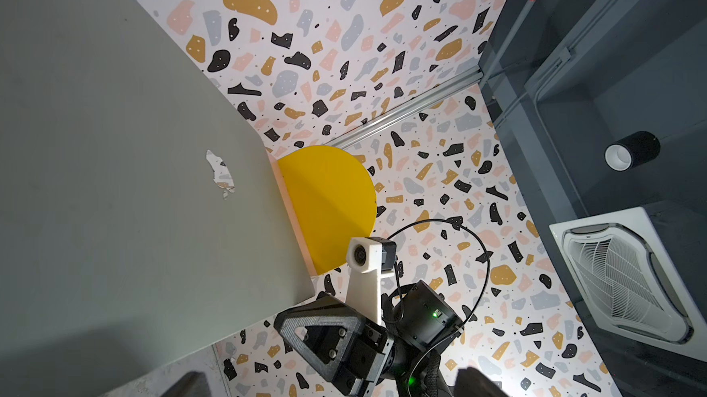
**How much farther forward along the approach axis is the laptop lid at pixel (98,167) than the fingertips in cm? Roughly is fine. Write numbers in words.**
four centimetres

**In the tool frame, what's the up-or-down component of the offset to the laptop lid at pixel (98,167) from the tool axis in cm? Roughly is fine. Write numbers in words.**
up six centimetres

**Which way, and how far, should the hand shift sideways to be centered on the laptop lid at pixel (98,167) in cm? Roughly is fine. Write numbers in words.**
left nine centimetres

